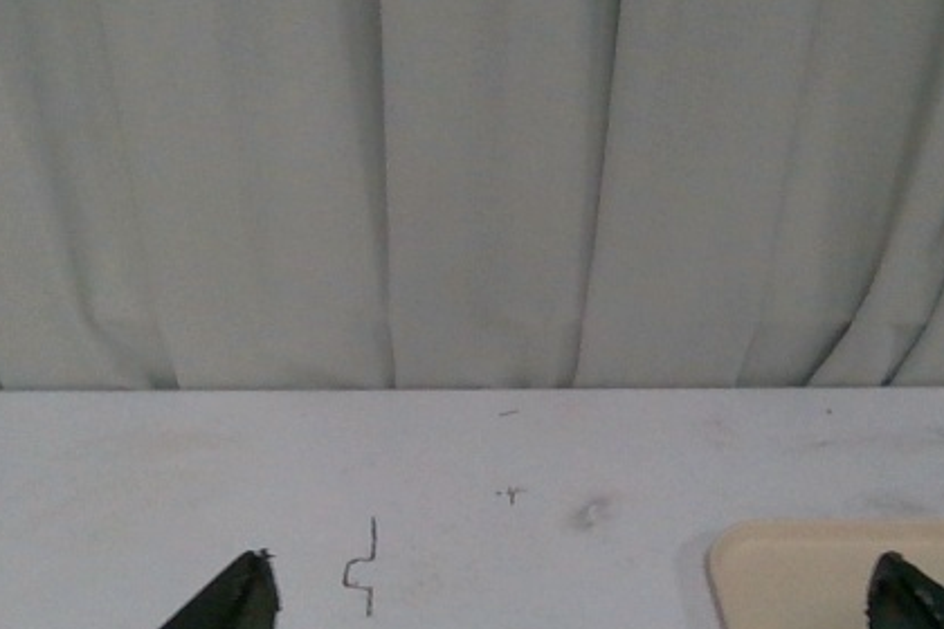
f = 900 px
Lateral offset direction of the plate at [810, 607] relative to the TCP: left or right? right
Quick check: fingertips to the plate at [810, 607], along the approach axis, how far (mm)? 248 millimeters
